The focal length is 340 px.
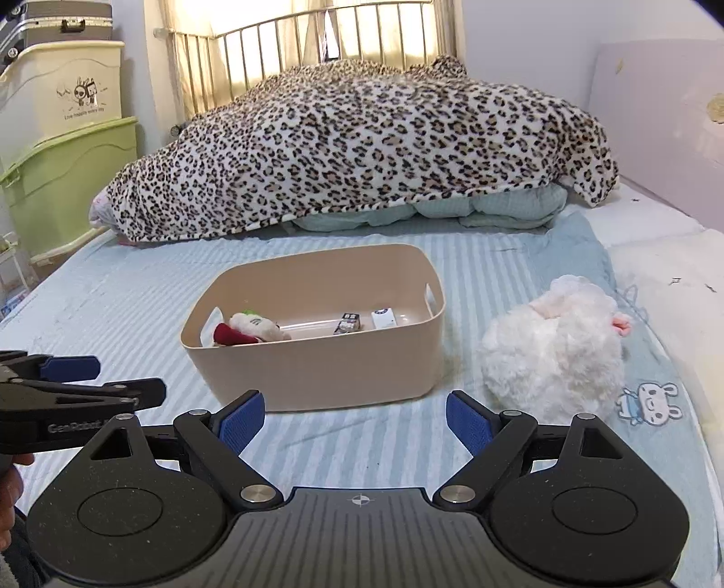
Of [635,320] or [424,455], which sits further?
[635,320]

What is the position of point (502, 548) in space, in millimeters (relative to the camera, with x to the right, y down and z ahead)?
(23, 38, 42)

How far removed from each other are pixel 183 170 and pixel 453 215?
2.475ft

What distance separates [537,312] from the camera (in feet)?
1.187

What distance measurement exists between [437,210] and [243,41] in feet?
6.115

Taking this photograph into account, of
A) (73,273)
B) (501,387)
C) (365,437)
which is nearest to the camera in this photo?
(501,387)

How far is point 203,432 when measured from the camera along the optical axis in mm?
79

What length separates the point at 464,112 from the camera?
0.613 meters

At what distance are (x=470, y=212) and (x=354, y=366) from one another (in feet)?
2.053

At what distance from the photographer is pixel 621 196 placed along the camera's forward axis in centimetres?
66.4

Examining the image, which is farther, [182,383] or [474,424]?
[182,383]

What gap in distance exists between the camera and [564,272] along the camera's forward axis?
576 millimetres

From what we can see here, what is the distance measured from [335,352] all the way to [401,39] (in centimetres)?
198.9

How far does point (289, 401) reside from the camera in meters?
0.368

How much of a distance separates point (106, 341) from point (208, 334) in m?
0.238

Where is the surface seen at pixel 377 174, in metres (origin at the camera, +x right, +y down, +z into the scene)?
(0.034, -0.316, 0.701)

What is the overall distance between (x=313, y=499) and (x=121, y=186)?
1193 millimetres

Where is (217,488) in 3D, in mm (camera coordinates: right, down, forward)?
(-31, 37, 61)

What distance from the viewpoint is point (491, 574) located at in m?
0.037

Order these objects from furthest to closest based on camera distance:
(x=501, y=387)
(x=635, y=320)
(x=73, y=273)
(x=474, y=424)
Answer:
(x=73, y=273) → (x=635, y=320) → (x=501, y=387) → (x=474, y=424)

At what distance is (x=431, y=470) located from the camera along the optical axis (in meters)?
0.307

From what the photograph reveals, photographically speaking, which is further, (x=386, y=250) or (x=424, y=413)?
(x=386, y=250)

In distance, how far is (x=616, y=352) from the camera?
238 mm
